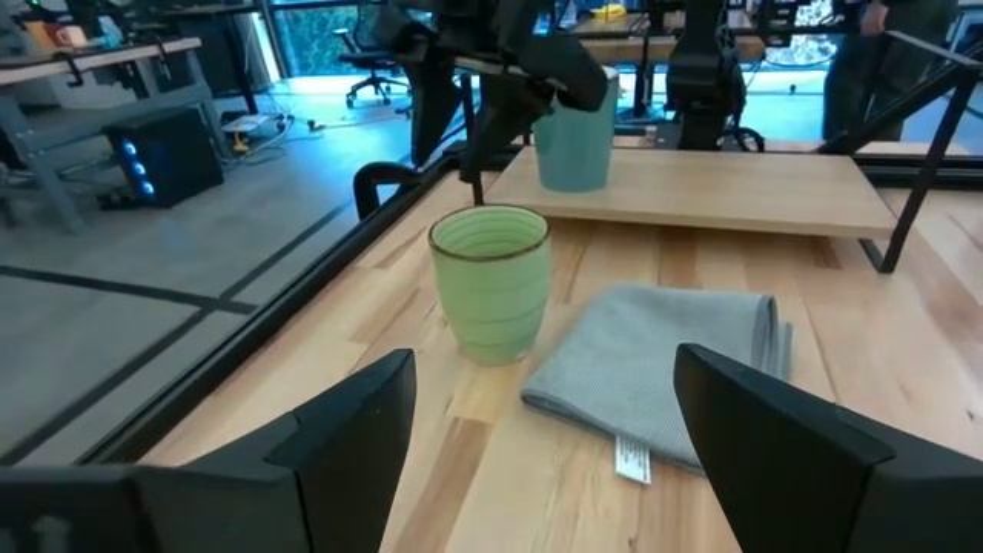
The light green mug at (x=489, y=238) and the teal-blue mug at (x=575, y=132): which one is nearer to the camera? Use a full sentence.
Weighing the light green mug at (x=489, y=238) against the teal-blue mug at (x=575, y=132) for camera distance, the nearer is the light green mug.
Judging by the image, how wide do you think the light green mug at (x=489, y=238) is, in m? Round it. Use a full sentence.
The light green mug at (x=489, y=238) is approximately 0.08 m in width.
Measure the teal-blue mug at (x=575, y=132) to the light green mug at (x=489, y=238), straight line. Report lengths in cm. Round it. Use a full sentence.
Taking depth into account, the teal-blue mug at (x=575, y=132) and the light green mug at (x=489, y=238) are 19 cm apart.
